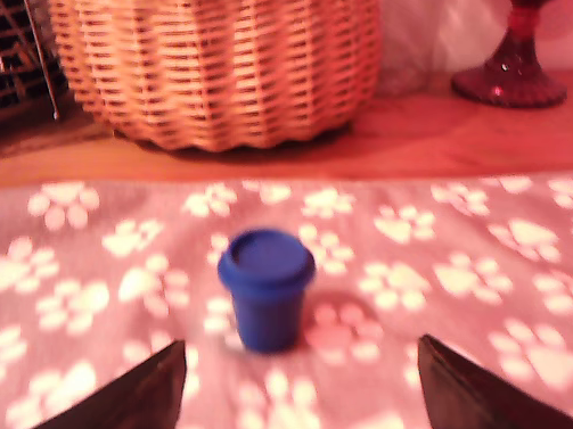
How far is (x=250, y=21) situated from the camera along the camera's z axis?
287 mm

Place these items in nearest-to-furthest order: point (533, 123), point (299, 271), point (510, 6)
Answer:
point (299, 271) → point (533, 123) → point (510, 6)

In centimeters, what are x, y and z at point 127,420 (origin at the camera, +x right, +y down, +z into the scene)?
(-2.9, 3.7, 9.1)

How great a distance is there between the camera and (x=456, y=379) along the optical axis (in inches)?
3.97

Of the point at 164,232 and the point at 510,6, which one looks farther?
the point at 510,6

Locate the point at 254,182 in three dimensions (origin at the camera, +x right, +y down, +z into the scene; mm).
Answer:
(-19, -19, 307)

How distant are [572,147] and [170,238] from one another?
0.278 metres

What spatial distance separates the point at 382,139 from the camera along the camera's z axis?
37.4 centimetres

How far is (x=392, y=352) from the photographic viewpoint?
0.660 ft

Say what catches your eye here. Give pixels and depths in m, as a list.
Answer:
- wicker basket (217, 49): 0.292 m
- capsule (265, 288): 0.177 m

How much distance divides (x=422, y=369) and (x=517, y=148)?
27.9 cm

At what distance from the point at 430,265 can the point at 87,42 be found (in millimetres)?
238

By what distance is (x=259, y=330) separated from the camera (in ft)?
0.625

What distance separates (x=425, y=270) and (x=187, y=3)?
0.609ft

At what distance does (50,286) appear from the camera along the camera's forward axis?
234mm

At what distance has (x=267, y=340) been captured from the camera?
0.195 meters

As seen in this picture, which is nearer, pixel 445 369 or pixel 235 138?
pixel 445 369

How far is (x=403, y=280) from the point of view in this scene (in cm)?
23.8
